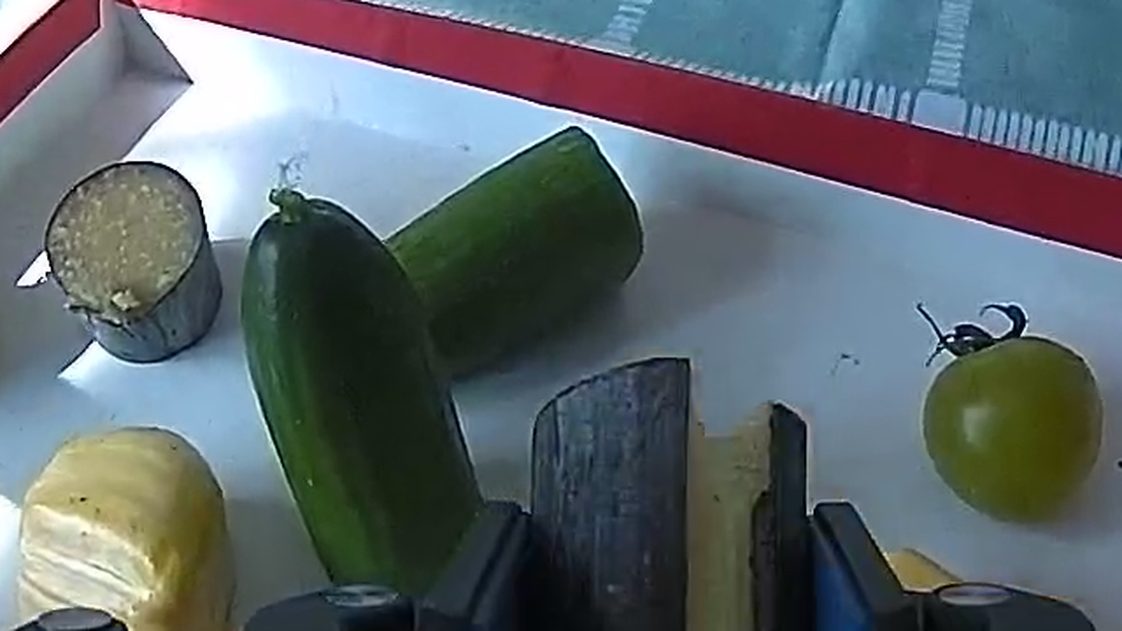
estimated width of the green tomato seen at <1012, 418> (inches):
1.4
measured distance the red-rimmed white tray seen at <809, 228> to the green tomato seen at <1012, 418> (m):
0.077
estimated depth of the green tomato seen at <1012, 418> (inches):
9.2
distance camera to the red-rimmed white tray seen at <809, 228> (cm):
29.6
